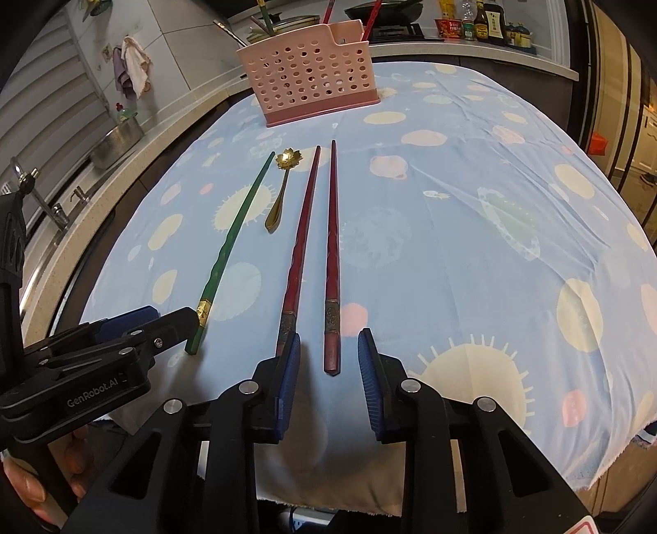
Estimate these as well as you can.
Which has the larger distance to the camera, the surface at 281,177 or the surface at 219,262?
A: the surface at 219,262
B: the surface at 281,177
=> B
Would you say the surface at 469,333 lies more than 53 mm from where the camera is?
A: Yes
B: No
=> A
the camera and the surface at 172,404 more than 30 mm apart?
A: Yes
B: No
=> A
Please compute the straight-line distance between the surface at 469,333 and the surface at 168,284.
A: 87 mm
B: 140 mm
C: 227 mm
D: 366 mm
=> C
How far into the scene is the surface at 354,465, counting from the camera?
A: 91 mm
B: 42 mm
C: 19 mm
D: 9 mm
=> A
